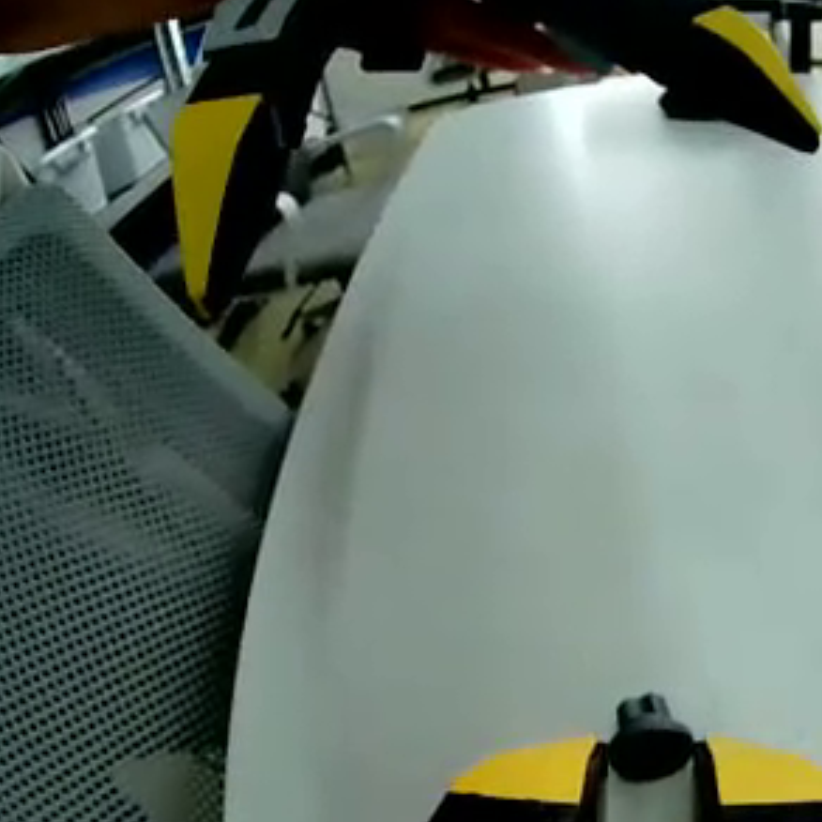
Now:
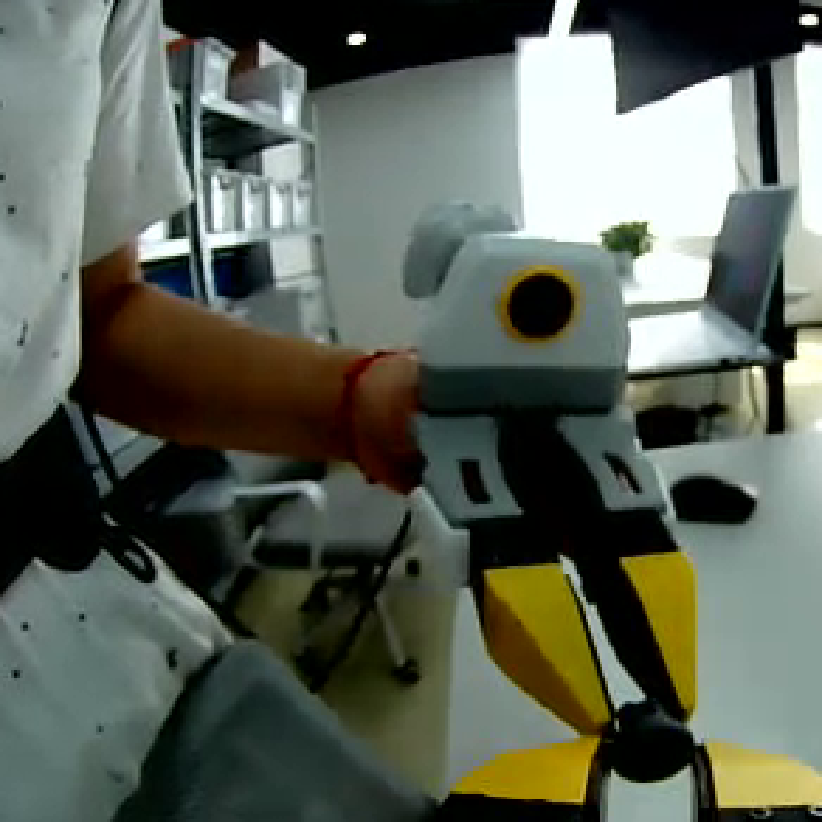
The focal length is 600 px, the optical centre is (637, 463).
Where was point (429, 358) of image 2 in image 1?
moved
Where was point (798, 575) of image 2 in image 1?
out of view
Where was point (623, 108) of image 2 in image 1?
out of view
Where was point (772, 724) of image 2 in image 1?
[793, 299]
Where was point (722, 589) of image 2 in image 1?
[725, 172]
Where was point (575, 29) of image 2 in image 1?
out of view
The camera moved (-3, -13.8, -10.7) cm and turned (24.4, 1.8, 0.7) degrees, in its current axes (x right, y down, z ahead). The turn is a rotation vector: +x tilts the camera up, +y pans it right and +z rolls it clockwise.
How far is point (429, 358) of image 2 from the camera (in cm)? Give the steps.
In image 1: it moved, so can't triangulate
Depth ≈ 19.5 cm
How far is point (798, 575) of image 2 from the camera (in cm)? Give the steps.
In image 1: out of view, so can't triangulate
Depth ≈ 52.5 cm
